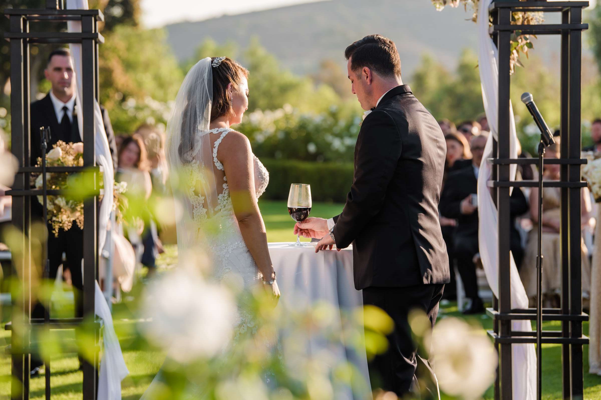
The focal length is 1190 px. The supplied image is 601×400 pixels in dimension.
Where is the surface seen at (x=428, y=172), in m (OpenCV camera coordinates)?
(0.65, -0.14, 6.04)

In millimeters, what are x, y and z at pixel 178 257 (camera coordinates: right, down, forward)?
(-549, 259, 5367)

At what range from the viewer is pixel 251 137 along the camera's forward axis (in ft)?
159

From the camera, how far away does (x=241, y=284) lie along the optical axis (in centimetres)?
201

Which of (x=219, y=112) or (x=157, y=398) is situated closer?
(x=157, y=398)

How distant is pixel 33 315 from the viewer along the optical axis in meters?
9.70

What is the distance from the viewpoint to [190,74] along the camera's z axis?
6.50 metres

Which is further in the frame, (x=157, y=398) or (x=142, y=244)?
(x=142, y=244)

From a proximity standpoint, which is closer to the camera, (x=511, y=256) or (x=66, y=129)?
(x=511, y=256)

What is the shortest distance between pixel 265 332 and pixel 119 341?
1.25 m

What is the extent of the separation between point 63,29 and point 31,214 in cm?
4072

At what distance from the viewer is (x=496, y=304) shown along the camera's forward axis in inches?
297

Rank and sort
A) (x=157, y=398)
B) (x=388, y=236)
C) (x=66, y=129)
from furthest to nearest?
(x=66, y=129), (x=388, y=236), (x=157, y=398)

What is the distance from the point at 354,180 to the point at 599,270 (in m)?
4.58

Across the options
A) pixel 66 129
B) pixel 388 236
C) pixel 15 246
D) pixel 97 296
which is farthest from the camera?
pixel 66 129

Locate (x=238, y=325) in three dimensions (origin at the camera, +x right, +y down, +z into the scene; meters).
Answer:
(-0.32, 0.65, 6.17)

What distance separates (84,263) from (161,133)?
35.4 feet

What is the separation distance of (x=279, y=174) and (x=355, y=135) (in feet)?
12.1

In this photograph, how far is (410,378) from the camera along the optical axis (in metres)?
6.00

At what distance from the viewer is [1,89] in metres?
63.5

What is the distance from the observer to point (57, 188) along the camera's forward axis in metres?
8.58

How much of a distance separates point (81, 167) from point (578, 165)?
2839 mm

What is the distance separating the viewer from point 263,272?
6.50 metres
